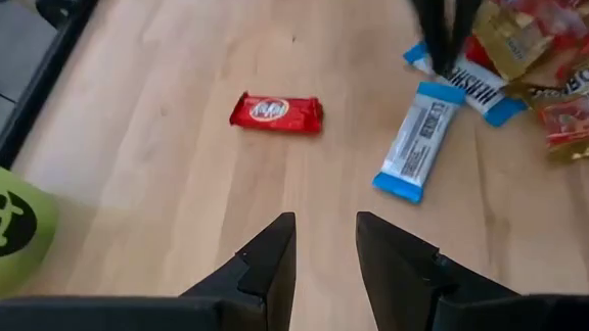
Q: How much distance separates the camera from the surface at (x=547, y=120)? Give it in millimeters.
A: About 211 millimeters from the camera.
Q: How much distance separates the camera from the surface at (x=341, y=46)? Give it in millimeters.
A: About 314 millimeters from the camera.
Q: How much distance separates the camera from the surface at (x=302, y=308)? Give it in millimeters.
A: About 217 millimeters from the camera.
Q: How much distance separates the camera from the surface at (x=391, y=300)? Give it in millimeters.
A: About 77 millimeters from the camera.
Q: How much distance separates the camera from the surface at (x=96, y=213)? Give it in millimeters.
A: About 313 millimeters from the camera.
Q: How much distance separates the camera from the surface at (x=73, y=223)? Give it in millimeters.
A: About 316 millimeters from the camera.
